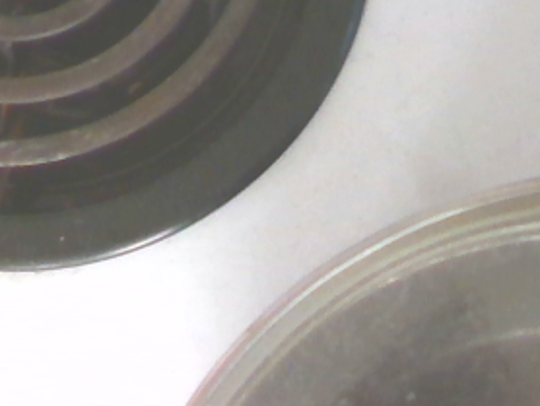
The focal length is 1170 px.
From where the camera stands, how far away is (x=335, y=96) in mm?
322

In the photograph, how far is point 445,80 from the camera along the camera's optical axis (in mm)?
318

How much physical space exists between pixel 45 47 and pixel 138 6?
0.03m

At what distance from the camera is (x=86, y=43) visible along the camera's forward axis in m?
0.33

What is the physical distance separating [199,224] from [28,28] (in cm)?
7.1

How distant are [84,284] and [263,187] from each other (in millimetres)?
54

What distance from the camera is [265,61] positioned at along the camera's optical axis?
324 millimetres

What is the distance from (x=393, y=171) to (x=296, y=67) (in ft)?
0.13

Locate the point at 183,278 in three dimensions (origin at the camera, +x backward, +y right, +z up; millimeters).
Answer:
(-320, -23, -20)

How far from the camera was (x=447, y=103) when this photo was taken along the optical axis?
317 millimetres

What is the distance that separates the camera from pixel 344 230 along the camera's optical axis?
31.5cm

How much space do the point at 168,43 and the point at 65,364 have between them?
90 millimetres

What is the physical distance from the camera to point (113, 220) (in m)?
0.32

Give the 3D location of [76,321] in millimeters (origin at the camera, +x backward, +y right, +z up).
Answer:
(-323, -51, -31)

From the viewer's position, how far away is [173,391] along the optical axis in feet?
1.03

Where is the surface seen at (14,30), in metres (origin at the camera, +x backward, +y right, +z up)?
(-0.331, -0.069, 0.047)

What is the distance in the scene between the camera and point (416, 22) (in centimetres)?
32.2
